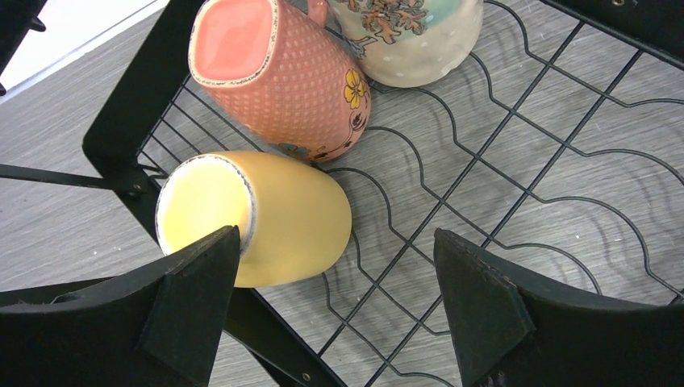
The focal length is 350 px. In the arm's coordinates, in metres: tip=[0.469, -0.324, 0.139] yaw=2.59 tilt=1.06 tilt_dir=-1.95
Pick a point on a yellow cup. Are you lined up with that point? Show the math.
Yellow cup: at (250, 189)
Spot straight below the gripper: (384, 244)
Gap right in the image ≈ -0.035 m
Gap up in the image ≈ 0.021 m
Image right, in the arm's axes = (cos(yaw), sin(yaw)) = (cos(2.59), sin(2.59)) = (-0.852, 0.524)
Image up, in the arm's axes = (-sin(yaw), cos(yaw)) = (-0.524, -0.852)
Move = gap right × image right + gap up × image up = -0.035 × (-0.852, 0.524) + 0.021 × (-0.524, -0.852) = (0.019, -0.036) m
Target = tip + move = (0.469, -0.324) + (0.019, -0.036) = (0.488, -0.360) m
Distance to move = √(0.019² + (-0.036)²) = 0.041 m
Lined up (within 0.02 m)? 0.041 ≥ 0.02, so no
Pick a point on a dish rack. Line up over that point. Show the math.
Dish rack: at (405, 201)
Spot straight below the gripper: (384, 244)
Gap right in the image ≈ 0.017 m
Gap up in the image ≈ 0.032 m
Image right, in the arm's axes = (cos(yaw), sin(yaw)) = (cos(2.59), sin(2.59)) = (-0.852, 0.524)
Image up, in the arm's axes = (-sin(yaw), cos(yaw)) = (-0.524, -0.852)
Move = gap right × image right + gap up × image up = 0.017 × (-0.852, 0.524) + 0.032 × (-0.524, -0.852) = (-0.031, -0.018) m
Target = tip + move = (0.469, -0.324) + (-0.031, -0.018) = (0.438, -0.342) m
Distance to move = √((-0.031)² + (-0.018)²) = 0.036 m
Already lined up (within 0.02 m)? 0.036 ≥ 0.02, so no
